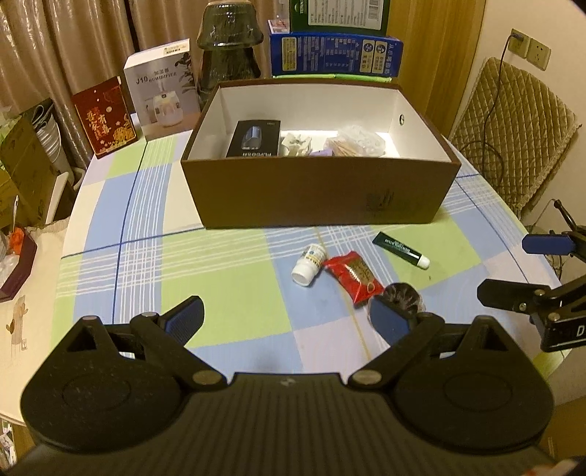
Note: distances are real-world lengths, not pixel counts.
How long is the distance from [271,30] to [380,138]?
1.053ft

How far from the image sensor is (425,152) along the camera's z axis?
0.375m

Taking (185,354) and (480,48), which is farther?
(480,48)

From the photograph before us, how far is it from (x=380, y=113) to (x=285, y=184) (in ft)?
1.020

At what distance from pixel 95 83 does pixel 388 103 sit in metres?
1.524

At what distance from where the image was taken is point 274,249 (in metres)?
0.357

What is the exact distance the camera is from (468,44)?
2.152ft

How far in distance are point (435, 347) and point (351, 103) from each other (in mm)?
489

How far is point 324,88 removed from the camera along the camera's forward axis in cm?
44.6

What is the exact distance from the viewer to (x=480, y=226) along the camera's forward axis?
1.230ft

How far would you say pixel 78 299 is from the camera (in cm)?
29.9

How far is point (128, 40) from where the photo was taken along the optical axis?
3.130 ft

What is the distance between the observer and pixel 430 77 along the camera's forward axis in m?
0.756

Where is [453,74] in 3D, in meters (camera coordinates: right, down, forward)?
(0.630, -0.603, 0.761)

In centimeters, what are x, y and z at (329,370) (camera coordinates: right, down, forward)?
(4.4, 14.3, 25.7)

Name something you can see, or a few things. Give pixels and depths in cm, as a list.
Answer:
- open brown box (318, 190): 32.2 cm
- green tube (399, 249): 34.0 cm
- black carton (254, 139): 42.8 cm
- red gift box (104, 117): 42.9 cm
- white pill bottle (309, 266): 31.1 cm
- red packet (353, 276): 29.9 cm

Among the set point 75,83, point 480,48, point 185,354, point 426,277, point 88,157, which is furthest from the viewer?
point 88,157

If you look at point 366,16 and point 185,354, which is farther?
point 366,16
